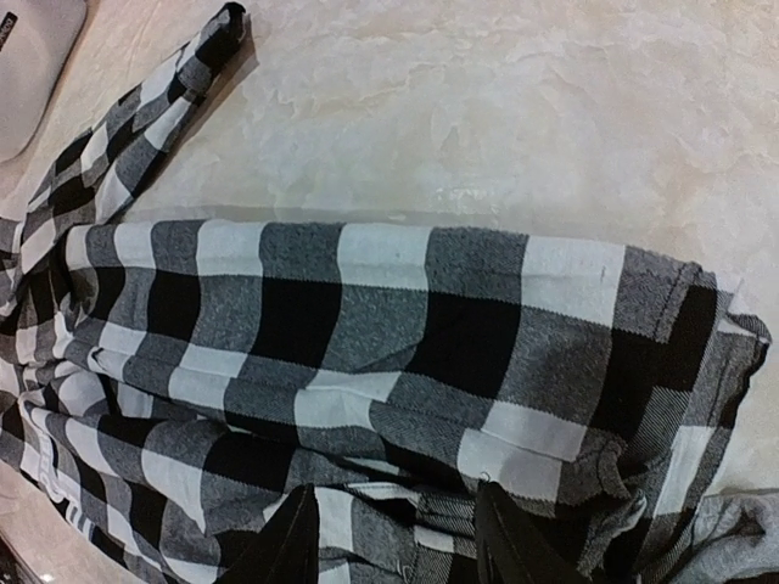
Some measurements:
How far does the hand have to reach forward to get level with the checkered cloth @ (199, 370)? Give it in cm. 9.5 cm.
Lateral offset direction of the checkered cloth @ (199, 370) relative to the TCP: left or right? Left.
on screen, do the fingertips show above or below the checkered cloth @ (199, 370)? Below.
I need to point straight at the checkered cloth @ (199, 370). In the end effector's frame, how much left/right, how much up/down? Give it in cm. 9.8 cm to the left / 3.0 cm down.
